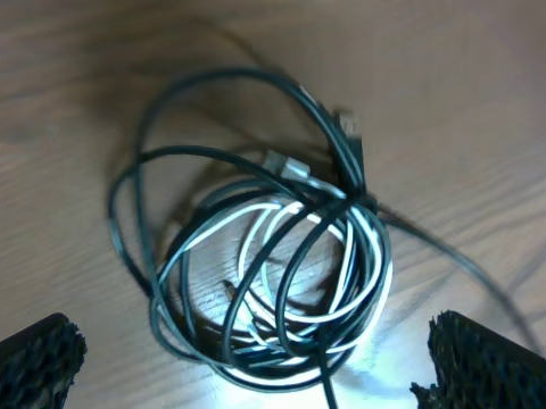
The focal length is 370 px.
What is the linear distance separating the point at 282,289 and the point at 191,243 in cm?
5.5

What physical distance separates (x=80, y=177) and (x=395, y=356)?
0.220 m

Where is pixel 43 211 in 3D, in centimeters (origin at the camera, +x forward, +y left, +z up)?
(19.8, 12.8, -0.4)

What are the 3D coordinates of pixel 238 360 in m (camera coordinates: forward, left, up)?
(0.217, 0.021, -0.093)

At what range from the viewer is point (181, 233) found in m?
0.195

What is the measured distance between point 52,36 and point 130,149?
2.80 inches

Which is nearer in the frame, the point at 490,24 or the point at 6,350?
the point at 6,350

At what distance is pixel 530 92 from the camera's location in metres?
0.235

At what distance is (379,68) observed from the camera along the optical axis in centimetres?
21.9

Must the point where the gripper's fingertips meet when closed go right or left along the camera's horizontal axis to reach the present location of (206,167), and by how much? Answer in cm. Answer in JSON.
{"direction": "left", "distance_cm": 3.2}

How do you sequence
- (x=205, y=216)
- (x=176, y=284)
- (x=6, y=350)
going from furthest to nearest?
(x=176, y=284) → (x=205, y=216) → (x=6, y=350)

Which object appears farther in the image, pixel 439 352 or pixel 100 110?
pixel 100 110

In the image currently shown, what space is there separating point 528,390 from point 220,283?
169 millimetres

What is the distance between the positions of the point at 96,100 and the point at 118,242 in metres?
0.080

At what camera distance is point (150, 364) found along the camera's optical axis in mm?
216

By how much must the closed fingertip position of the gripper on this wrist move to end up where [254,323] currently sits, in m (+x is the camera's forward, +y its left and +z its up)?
(0.125, 0.006, -0.037)

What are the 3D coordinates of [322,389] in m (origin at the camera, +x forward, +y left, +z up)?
(0.234, -0.031, -0.117)

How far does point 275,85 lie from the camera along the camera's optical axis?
20.8 cm

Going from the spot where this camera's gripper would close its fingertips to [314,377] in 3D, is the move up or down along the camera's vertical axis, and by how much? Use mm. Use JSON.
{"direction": "down", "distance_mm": 71}

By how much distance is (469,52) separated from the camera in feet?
0.741

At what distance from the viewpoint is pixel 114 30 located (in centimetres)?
19.4

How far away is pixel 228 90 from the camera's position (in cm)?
20.7

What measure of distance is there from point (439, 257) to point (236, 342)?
13.7cm

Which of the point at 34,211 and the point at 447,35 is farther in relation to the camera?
the point at 447,35

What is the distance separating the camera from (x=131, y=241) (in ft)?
0.679

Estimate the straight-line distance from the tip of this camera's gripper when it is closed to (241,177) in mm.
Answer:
127

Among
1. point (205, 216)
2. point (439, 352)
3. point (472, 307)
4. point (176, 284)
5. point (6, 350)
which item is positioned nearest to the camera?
point (6, 350)
